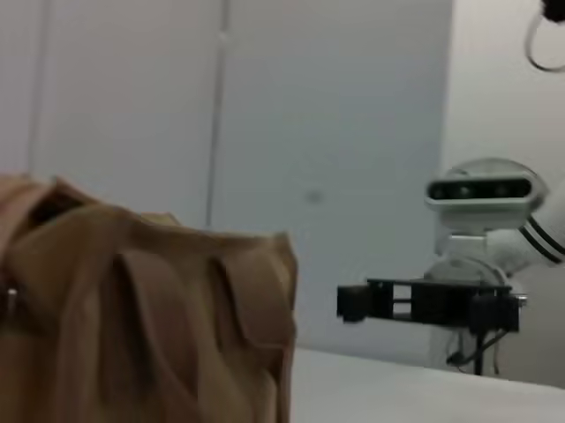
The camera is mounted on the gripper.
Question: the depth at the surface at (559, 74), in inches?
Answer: 68.9 inches.

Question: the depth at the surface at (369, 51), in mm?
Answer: 903 millimetres.

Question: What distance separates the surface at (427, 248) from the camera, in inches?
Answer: 33.3 inches.

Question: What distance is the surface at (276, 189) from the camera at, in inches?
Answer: 37.9 inches.

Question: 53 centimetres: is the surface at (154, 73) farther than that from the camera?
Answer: Yep.

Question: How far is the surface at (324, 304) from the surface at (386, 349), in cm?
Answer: 12.4 centimetres.

